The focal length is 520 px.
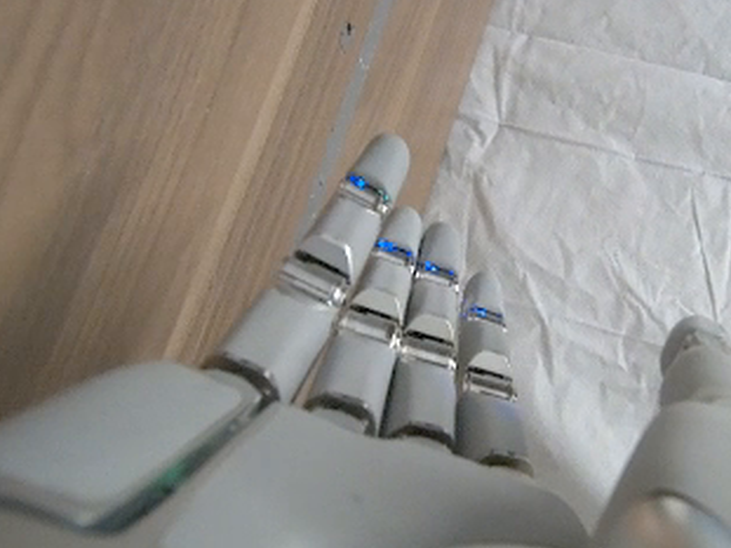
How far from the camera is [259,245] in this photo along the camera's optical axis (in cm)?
32.6

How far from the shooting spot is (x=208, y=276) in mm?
294

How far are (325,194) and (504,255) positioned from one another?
26.6 cm

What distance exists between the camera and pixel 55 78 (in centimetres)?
20.0

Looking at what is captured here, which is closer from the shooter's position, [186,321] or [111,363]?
[111,363]

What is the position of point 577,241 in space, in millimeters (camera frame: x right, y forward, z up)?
(241, 561, 36)

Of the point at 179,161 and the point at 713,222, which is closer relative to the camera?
the point at 179,161

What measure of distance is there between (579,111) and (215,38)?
47.6cm

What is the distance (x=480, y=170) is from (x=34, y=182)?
0.484 meters

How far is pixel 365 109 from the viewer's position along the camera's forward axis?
0.404 meters

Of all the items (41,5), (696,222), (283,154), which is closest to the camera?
(41,5)

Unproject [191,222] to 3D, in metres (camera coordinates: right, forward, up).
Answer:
(-0.075, 0.272, 0.021)

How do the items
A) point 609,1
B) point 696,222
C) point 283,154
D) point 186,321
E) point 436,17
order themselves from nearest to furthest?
point 186,321 → point 283,154 → point 436,17 → point 696,222 → point 609,1

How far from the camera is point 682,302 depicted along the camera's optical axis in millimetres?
513

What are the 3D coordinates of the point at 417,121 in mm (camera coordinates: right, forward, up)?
(53, 512, 135)

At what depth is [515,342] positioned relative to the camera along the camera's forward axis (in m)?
0.547

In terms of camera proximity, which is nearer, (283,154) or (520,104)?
(283,154)

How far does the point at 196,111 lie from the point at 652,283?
0.478 metres

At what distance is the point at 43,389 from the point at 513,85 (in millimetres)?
557

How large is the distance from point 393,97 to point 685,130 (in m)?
0.369

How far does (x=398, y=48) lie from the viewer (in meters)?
0.424

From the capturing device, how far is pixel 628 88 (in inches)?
23.03

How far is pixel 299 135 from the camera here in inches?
13.09
